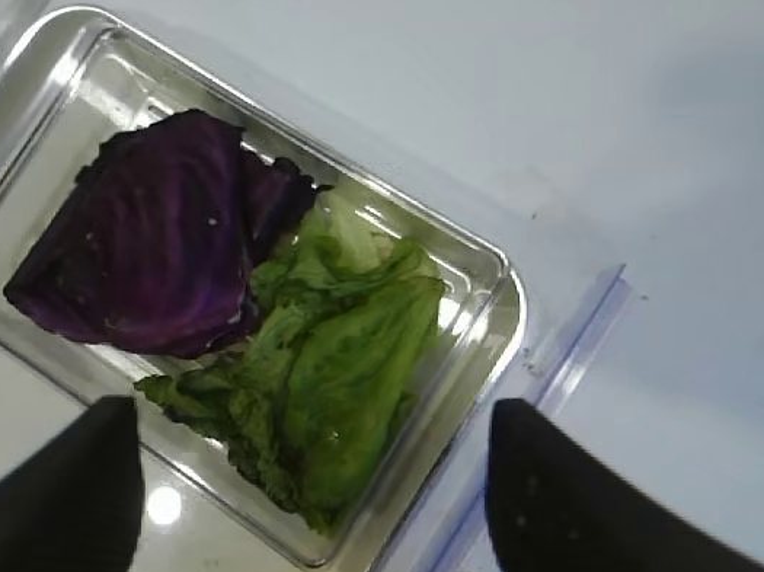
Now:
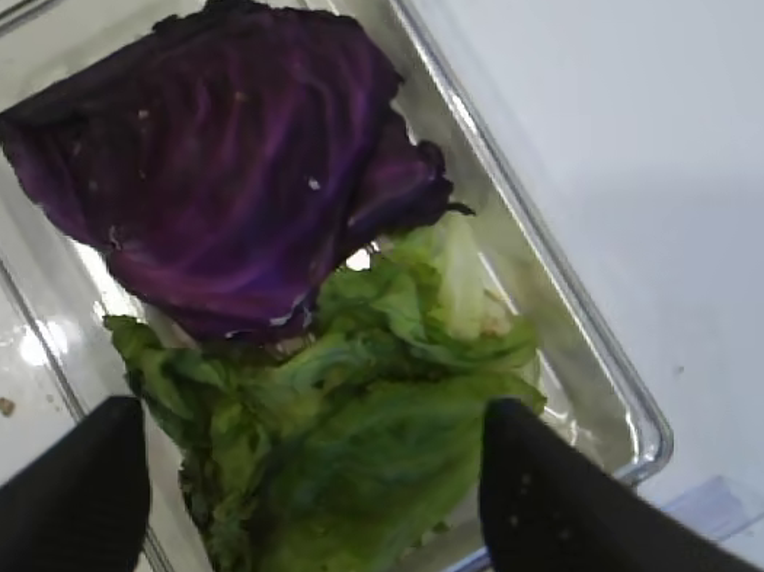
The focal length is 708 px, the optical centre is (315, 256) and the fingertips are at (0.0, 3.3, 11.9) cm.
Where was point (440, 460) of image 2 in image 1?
[383, 352]
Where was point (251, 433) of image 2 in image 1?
[255, 402]
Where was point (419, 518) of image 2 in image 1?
[387, 396]
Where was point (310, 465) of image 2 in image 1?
[299, 399]
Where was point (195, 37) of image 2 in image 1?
[102, 172]
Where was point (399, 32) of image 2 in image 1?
[226, 102]
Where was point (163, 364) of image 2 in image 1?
[178, 387]
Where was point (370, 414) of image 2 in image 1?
[320, 346]
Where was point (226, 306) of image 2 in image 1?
[196, 326]
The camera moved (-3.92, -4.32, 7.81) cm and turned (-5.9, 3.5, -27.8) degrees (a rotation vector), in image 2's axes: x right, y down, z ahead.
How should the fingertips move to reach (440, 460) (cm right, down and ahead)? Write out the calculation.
Match in image 1: (383, 352)
Lens distortion: small
Corrected for the turn = (383, 352) rotated by (5.9, -3.5, 27.8) degrees = (306, 291)
Disparity in y = 291 - 460 = -169 px
Pixels from centre = 291 - 256 = 35 px
Depth = (focal length × move down - pixels from centre × move ahead) / disparity = (708 × (-4.32) - 35 × 7.81) / (-169) = (-3058.56 - 273.35) / (-169) = -3331.91 / (-169) = 19.7 cm
Right of the camera = (x - centre x) × depth / focal length = (440 - 315) × 19.7 / 708 = 3.5 cm
Down from the camera = (y - centre y) × depth / focal length = (460 - 256) × 19.7 / 708 = 5.7 cm
From the fingertips = (right, down, depth) - fingertips = (3.5, 5.7, 19.7) - (0.0, 3.3, 11.9) = (3.5, 2.4, 7.8) cm
If I closed now, would that point be between the fingertips? no
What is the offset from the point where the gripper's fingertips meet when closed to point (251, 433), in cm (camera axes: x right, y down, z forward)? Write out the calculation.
Match in image 1: (255, 402)
Lens distortion: small
Corrected for the turn = (255, 402) rotated by (5.9, -3.5, 27.8) degrees = (170, 276)
Disparity in y = 276 - 433 = -157 px
Pixels from centre = 276 - 256 = 20 px
Depth = (focal length × move down - pixels from centre × move ahead) / disparity = (708 × (-4.32) - 20 × 7.81) / (-157) = (-3058.56 - 156.2) / (-157) = -3214.76 / (-157) = 20.5 cm
Right of the camera = (x - centre x) × depth / focal length = (251 - 315) × 20.5 / 708 = -1.9 cm
Down from the camera = (y - centre y) × depth / focal length = (433 - 256) × 20.5 / 708 = 5.1 cm
From the fingertips = (right, down, depth) - fingertips = (-1.9, 5.1, 20.5) - (0.0, 3.3, 11.9) = (-1.9, 1.8, 8.6) cm
If I closed now, would that point be between the fingertips? no
